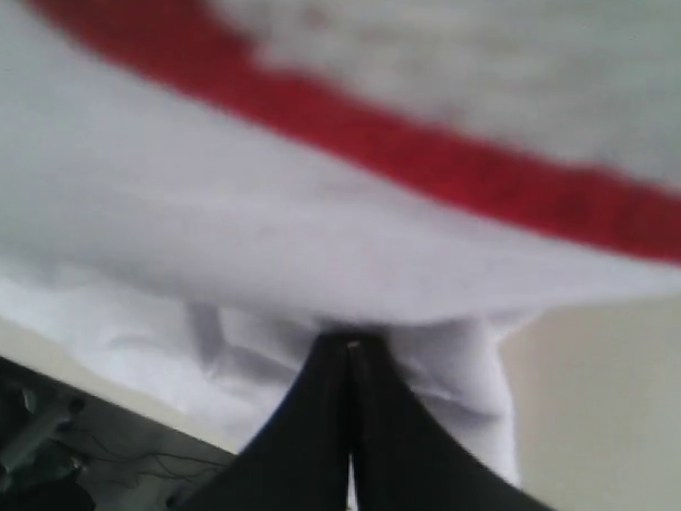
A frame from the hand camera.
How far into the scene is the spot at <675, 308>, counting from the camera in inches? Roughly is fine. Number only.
4

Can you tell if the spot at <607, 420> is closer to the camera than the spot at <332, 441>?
no

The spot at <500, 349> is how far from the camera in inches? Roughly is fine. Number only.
5

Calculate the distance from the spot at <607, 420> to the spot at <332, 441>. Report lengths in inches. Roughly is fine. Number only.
3

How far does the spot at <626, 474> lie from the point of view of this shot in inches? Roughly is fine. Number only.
5

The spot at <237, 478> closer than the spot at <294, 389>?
yes

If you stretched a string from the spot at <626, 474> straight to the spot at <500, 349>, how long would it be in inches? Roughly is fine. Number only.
2

